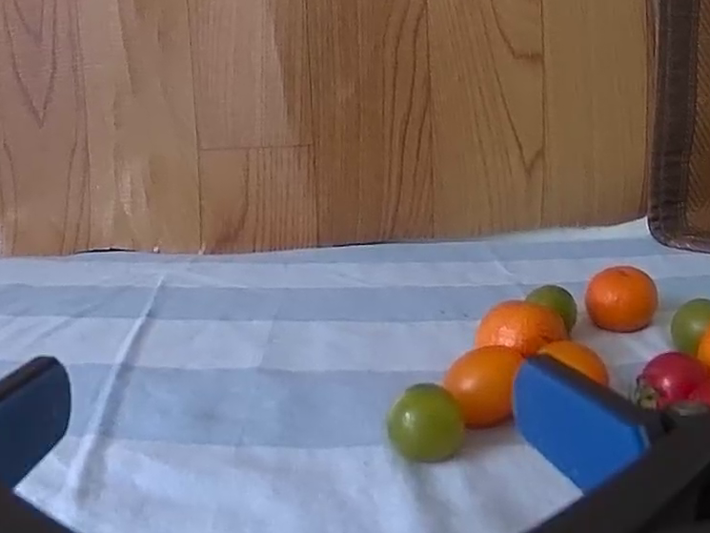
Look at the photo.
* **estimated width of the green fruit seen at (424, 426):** 1 in
